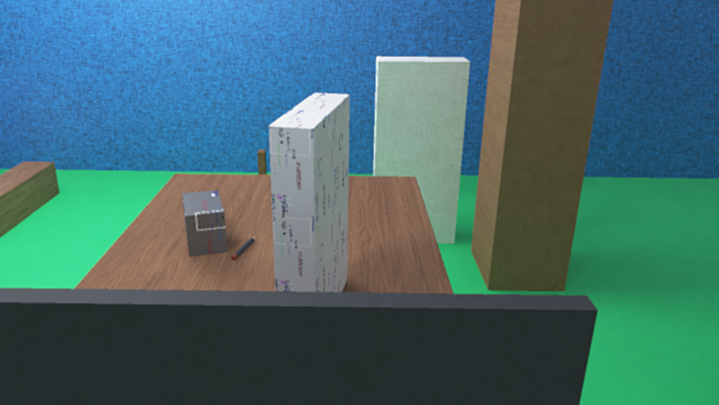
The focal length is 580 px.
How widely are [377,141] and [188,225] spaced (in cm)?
187.7

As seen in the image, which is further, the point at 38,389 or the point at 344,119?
the point at 344,119

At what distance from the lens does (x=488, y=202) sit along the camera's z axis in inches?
100.53

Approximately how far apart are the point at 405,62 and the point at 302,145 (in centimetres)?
209.4

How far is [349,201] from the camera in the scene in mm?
1239

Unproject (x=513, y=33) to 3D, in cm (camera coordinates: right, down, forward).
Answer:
(57.8, -63.7, 219.7)

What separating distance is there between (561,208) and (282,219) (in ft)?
6.42

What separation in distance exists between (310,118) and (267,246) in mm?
405

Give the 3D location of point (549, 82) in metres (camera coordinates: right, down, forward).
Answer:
(0.721, -0.456, 2.213)

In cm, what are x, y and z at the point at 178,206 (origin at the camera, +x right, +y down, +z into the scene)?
(-37.6, 0.9, 118.8)

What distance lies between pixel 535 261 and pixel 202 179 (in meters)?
1.63

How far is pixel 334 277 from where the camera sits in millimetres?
818

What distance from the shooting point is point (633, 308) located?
2.43 metres

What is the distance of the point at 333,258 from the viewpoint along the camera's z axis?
31.50 inches

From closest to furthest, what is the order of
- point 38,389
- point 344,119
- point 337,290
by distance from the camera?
point 38,389, point 344,119, point 337,290

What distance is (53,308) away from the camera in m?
0.40

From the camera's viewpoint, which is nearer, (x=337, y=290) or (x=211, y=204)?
(x=337, y=290)

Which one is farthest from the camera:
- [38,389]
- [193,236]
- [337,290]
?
[193,236]

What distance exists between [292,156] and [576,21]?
1825 millimetres

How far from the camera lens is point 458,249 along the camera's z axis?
2.92 m

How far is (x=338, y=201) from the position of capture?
2.624 feet

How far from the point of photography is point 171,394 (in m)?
0.43
